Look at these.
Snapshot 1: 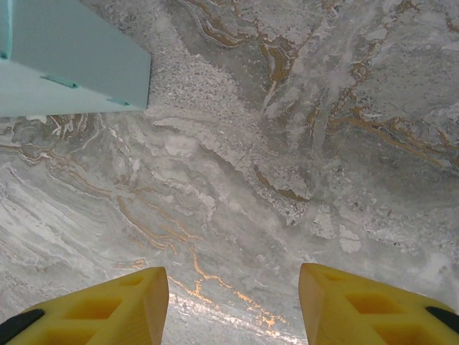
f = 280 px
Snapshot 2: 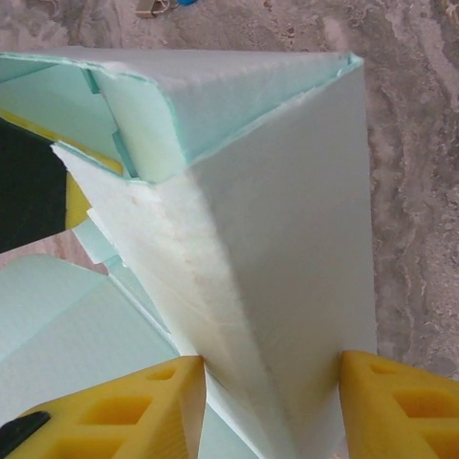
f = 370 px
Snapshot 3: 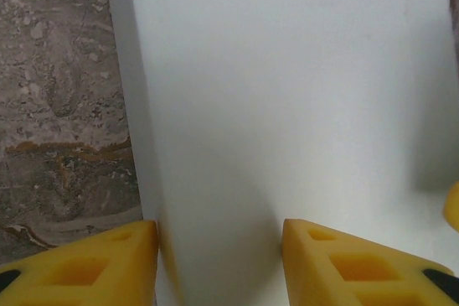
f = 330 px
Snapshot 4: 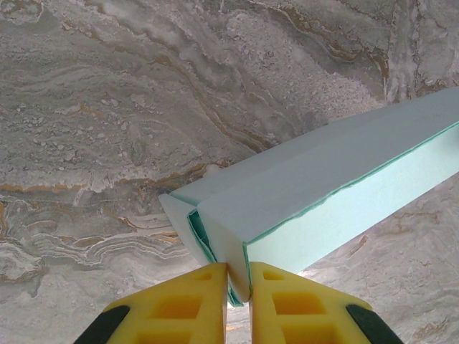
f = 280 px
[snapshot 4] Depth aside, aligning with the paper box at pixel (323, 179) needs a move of 3.2 cm to the right and 2.4 cm up.
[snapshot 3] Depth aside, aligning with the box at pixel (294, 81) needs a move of 2.3 cm to the right and 3.8 cm up.
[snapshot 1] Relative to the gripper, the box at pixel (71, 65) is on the left.
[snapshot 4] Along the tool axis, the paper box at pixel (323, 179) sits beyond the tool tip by 2.5 cm.
